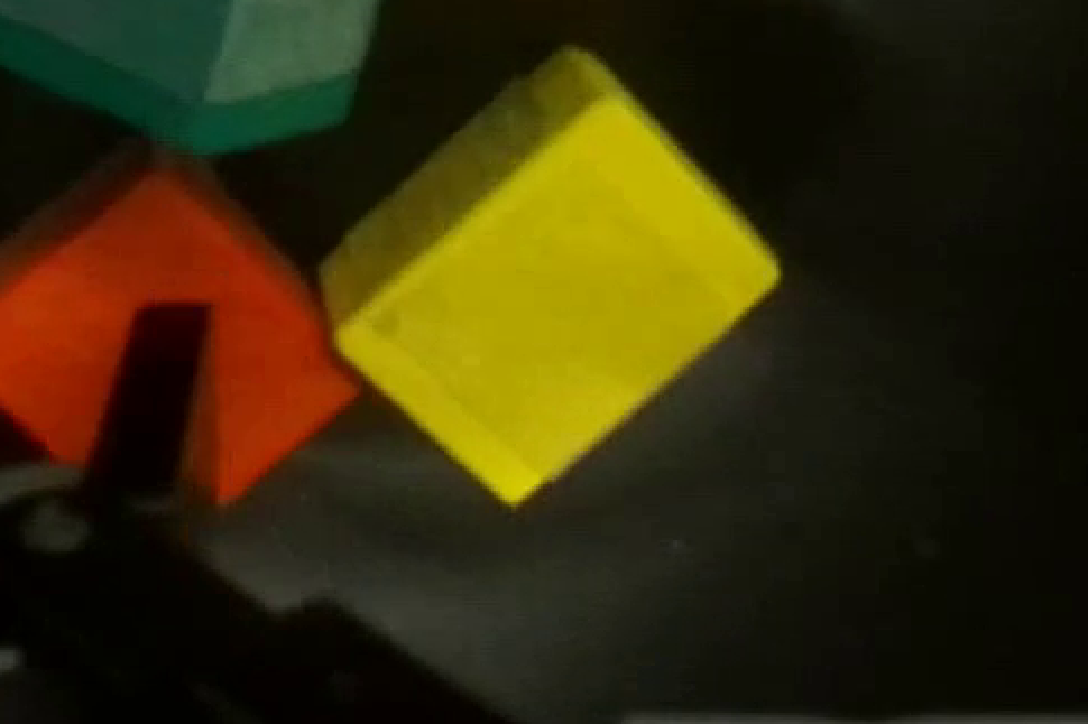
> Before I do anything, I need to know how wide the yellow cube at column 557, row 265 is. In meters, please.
It's about 0.036 m across.
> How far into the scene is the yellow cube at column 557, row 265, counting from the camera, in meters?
0.154 m.
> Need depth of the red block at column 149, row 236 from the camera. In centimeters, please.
About 15.4 cm.
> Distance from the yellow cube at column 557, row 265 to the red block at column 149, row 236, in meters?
I'd say 0.038 m.
